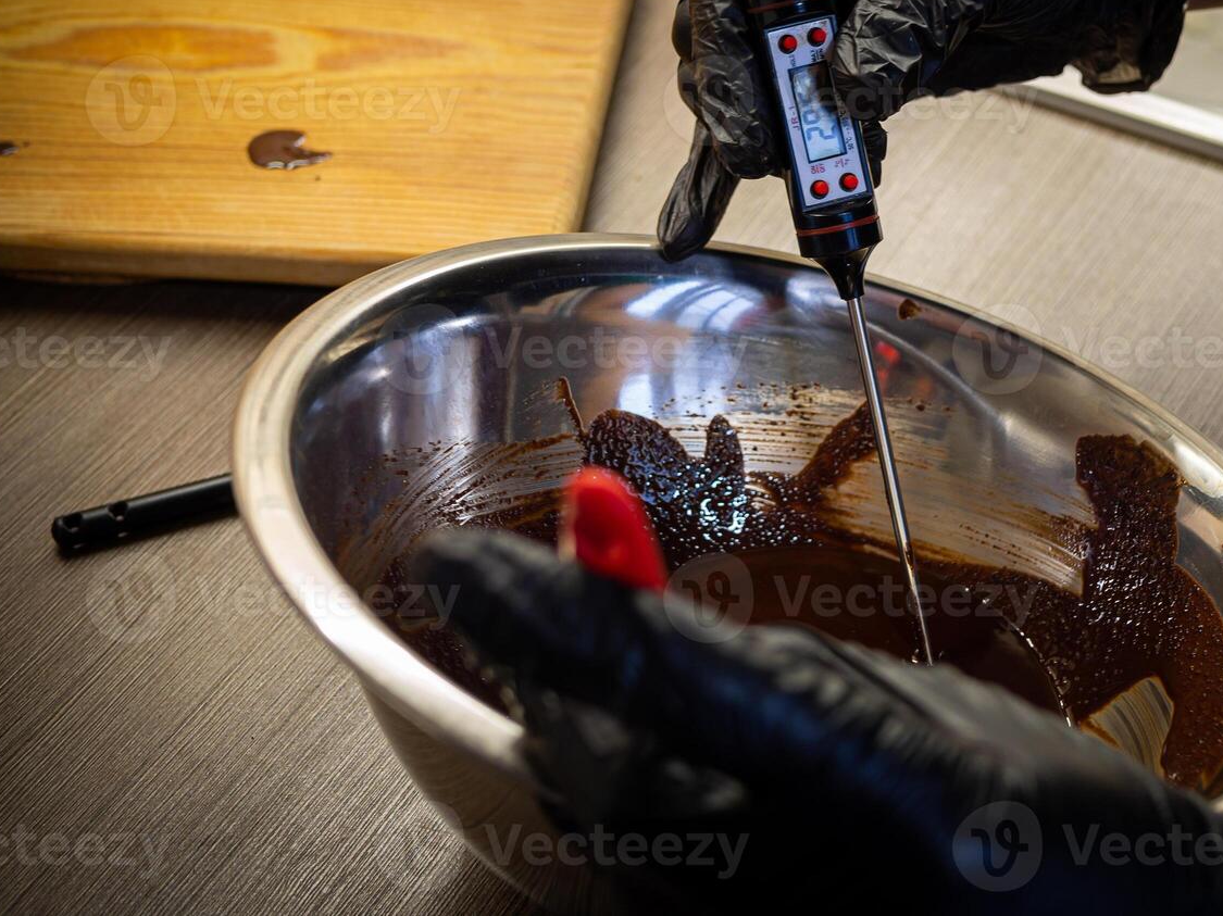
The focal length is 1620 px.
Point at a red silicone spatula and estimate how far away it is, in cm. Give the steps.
Pixel: (610, 530)
Edge pixels: (572, 479), (654, 589)
Span in the image = sqrt((654 - 572)^2 + (589 - 479)^2) = 137 px
Physical span ≈ 2.7 cm
Distance = focal length * physical span / span in the image = 1620 * 2.7 / 137 = 31.9 cm
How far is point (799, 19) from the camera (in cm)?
43.3
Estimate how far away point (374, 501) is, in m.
0.450
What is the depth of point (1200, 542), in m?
0.447
